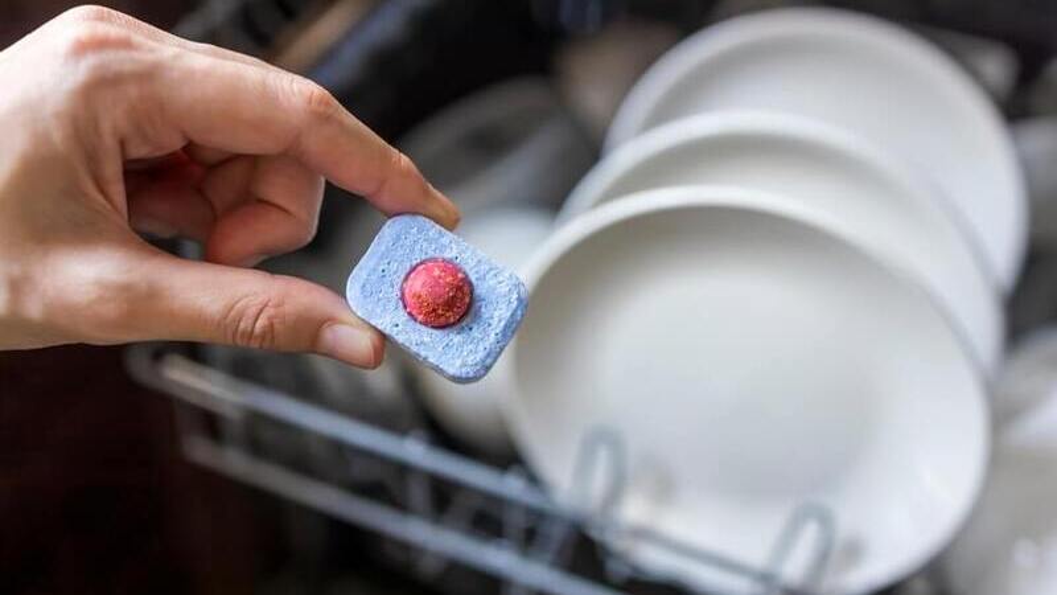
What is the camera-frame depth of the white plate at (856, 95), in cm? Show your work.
Edge pixels: (624, 98), (1028, 240)
True span parallel to the image plane ≈ 28.0 cm
Span in pixels = √((1028 − 624)² + (240 − 98)²) = 428 px
Focal length ≈ 1140 px
Depth = focal length × true span / span in pixels = 1140 × 28.0 / 428 = 74.6 cm
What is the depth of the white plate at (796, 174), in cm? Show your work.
Edge pixels: (581, 182), (1006, 327)
True span parallel to the image plane ≈ 25.3 cm
Span in pixels = √((1006 − 581)² + (327 − 182)²) = 449 px
Depth = focal length × true span / span in pixels = 1140 × 25.3 / 449 = 64.2 cm
